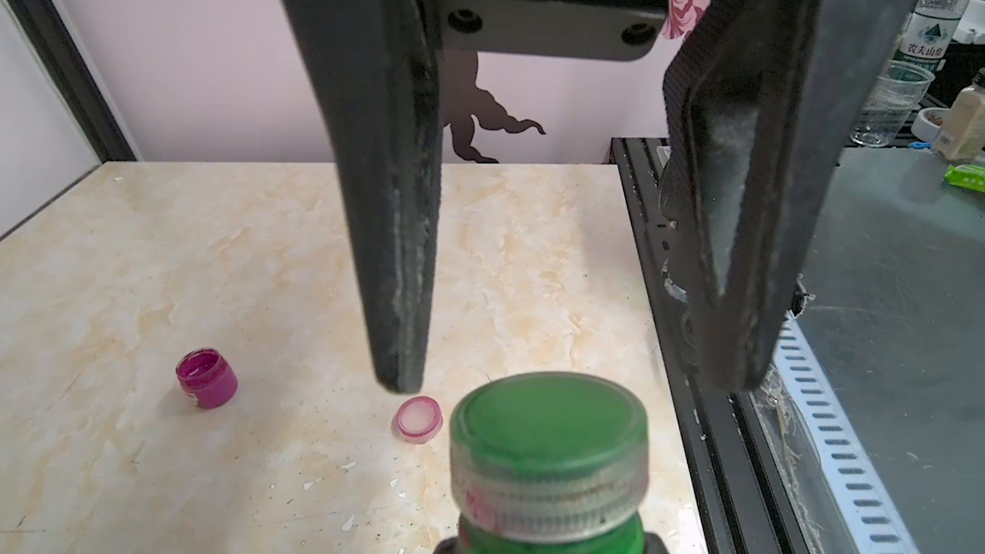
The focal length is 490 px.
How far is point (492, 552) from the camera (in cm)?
7.6
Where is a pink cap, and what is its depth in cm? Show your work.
Position in the image: (207, 376)
Opposite edges: (187, 354), (226, 401)
Span in the image = sqrt((226 - 187)**2 + (401 - 354)**2) = 61 px
Real span ~ 4.6 cm
Depth = focal length * real span / span in the image = 490 * 4.6 / 61 = 37.0 cm
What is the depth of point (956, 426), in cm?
38.0
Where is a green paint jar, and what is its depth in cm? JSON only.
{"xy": [537, 531], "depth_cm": 7.2}
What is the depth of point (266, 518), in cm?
32.2
